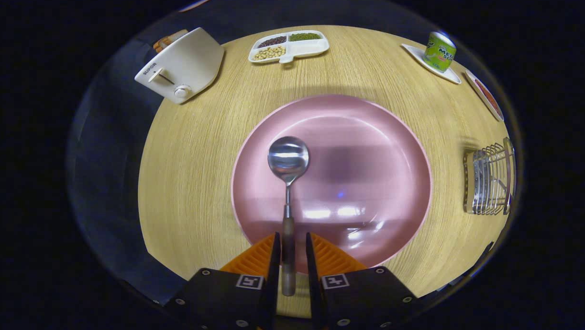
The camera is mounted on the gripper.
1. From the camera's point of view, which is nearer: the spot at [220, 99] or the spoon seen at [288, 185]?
The closer one is the spoon seen at [288, 185].
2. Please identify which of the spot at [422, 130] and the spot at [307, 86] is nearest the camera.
Should be the spot at [422, 130].
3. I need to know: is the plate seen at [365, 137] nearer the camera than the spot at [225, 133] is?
yes
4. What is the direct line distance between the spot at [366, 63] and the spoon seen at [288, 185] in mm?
Around 264 mm.
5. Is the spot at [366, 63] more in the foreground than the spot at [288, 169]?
no
